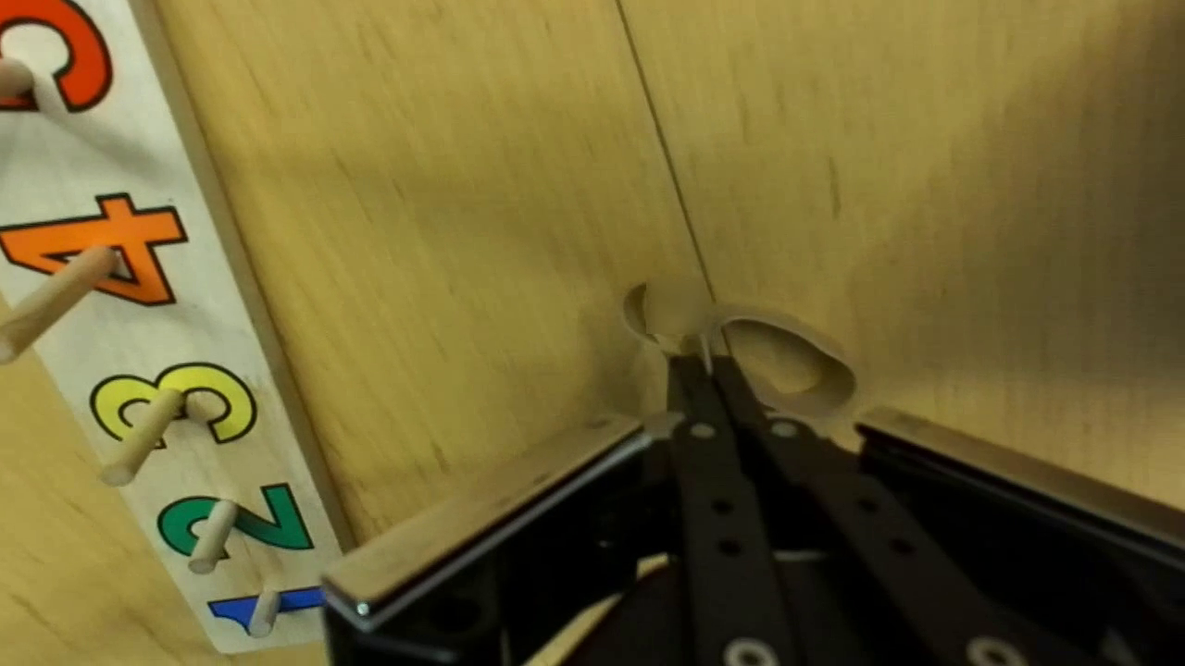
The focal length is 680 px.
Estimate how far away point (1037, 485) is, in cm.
10.9
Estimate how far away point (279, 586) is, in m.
0.224
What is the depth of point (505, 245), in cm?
17.9
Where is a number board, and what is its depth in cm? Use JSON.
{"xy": [185, 337], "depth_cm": 17.4}
